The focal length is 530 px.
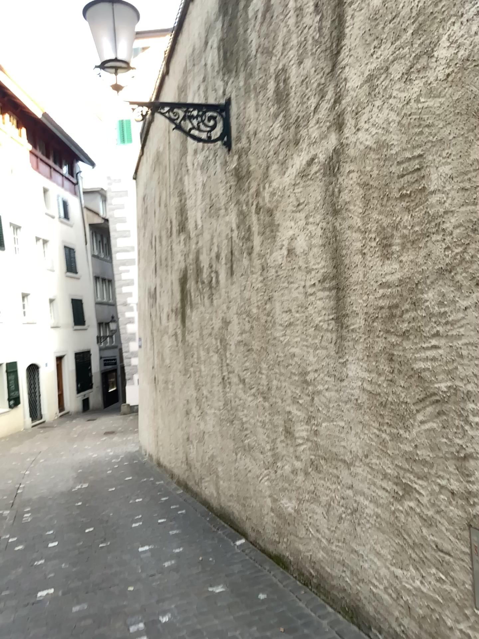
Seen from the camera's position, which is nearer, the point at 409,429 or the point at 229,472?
the point at 409,429

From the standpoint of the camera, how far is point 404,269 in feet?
7.11

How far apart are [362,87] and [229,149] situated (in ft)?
7.62

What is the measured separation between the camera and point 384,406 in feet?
7.77

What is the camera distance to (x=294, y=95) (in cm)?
324

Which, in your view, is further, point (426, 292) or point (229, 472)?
point (229, 472)

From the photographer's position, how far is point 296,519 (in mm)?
3436

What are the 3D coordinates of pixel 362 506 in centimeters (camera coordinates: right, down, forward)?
(60, 95, 260)

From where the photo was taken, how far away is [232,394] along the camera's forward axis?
4.84 metres

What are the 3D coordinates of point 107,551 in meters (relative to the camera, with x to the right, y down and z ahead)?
(-1.16, 2.11, 4.69)

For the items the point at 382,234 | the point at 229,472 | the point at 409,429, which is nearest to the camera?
the point at 409,429

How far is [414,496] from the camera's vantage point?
2.17m

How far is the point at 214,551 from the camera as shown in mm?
4348

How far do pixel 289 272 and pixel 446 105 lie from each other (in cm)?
160

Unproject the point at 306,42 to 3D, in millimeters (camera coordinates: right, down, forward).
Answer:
(395, -1559, 3068)

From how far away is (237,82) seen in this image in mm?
4438

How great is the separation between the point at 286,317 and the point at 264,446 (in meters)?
1.14

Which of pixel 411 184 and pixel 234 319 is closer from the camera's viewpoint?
pixel 411 184

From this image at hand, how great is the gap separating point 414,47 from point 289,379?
2044 millimetres

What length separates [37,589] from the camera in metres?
4.02

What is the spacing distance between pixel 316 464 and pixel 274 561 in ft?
4.39

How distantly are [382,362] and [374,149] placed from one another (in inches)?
37.3

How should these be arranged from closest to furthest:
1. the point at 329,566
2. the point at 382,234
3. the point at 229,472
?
the point at 382,234 < the point at 329,566 < the point at 229,472
